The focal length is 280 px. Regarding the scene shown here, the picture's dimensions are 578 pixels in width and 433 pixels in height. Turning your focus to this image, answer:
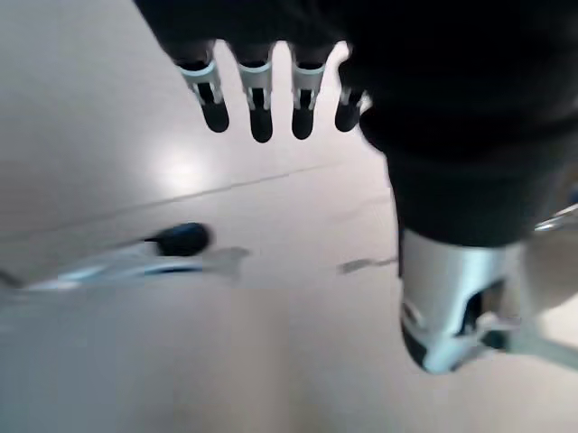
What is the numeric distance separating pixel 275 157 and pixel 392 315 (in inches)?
18.76

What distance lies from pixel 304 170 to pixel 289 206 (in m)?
0.095

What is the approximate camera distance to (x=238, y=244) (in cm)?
61.0

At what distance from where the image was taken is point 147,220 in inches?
22.44

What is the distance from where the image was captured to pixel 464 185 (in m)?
0.071

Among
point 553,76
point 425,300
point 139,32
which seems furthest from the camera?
point 139,32

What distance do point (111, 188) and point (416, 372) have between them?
2.649ft

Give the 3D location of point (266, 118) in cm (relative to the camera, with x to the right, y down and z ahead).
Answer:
(-1.7, -7.2, 18.0)

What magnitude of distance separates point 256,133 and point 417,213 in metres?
0.136

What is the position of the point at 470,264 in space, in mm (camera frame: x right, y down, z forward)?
(56, 11, 90)

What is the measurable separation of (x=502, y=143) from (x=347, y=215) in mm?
632

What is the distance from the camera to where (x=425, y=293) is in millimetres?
106

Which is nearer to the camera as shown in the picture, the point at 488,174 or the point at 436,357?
the point at 488,174

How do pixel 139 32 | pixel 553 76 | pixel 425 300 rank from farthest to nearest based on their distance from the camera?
pixel 139 32, pixel 425 300, pixel 553 76

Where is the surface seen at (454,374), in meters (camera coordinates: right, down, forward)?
(0.417, 0.375, 0.732)

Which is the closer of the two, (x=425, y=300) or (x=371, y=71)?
(x=371, y=71)

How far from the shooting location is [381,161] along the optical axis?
0.730 meters

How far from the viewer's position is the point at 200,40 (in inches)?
3.43

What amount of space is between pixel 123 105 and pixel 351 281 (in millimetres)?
625

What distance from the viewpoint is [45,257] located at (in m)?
0.518

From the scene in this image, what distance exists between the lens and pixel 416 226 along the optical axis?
0.090 meters

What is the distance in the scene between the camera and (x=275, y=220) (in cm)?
63.8

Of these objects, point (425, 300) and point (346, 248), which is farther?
point (346, 248)
